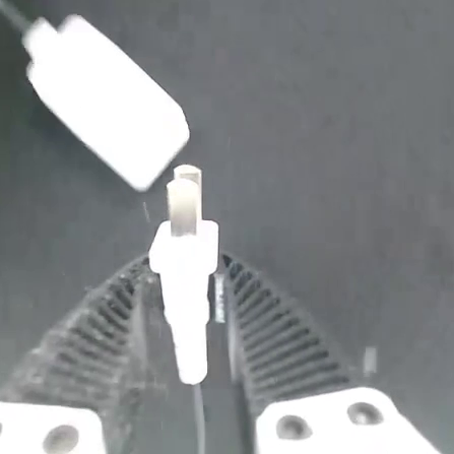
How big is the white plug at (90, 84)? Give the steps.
Physical size: about 6.8 cm
Edge pixels: (31, 28), (170, 160)
Size in the image = sqrt((170 - 31)^2 + (160 - 28)^2) = 192 px
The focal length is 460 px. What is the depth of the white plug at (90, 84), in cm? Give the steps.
Depth = focal length * physical size / size in the image = 460 * 6.8 / 192 = 16.3 cm
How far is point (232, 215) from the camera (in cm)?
19.2
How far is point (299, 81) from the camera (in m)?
0.197
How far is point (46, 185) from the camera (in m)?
0.171
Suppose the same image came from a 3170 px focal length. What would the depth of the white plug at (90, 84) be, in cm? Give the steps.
Depth = focal length * physical size / size in the image = 3170 * 6.8 / 192 = 112.3 cm
